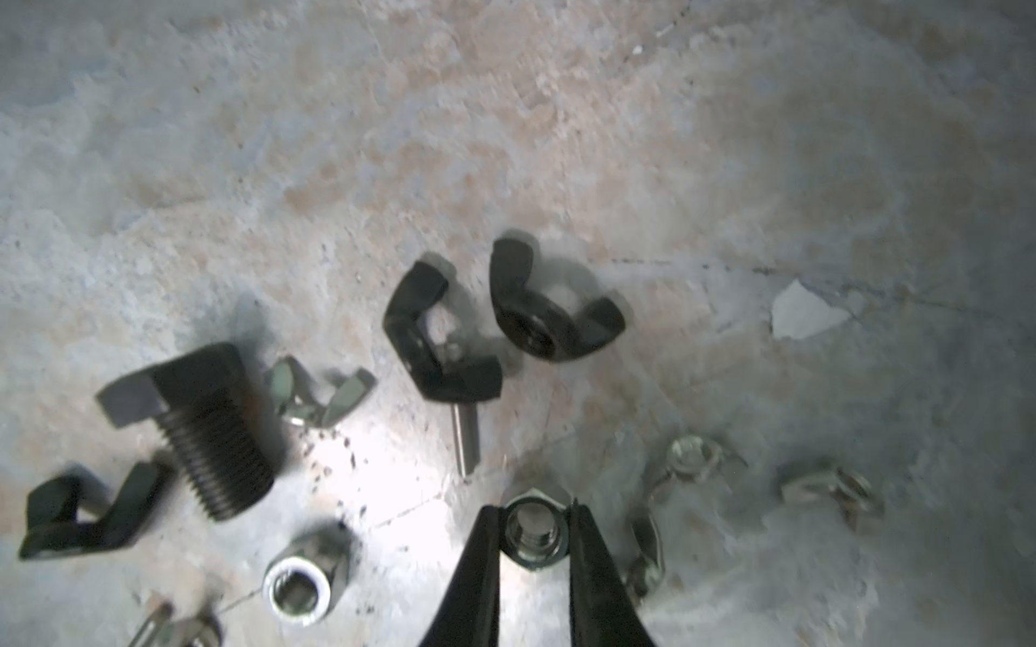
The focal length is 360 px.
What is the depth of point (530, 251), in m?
0.095
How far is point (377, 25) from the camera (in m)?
0.097
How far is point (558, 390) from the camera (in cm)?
10.2
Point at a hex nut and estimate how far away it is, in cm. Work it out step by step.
Location: (307, 573)
Opposite edges: (276, 557), (337, 600)
Span in the image = sqrt((337 - 276)^2 + (600 - 557)^2) = 75 px
Actual span: about 2.0 cm
Distance from the camera = focal length * actual span / span in the image = 360 * 2.0 / 75 = 9.6 cm
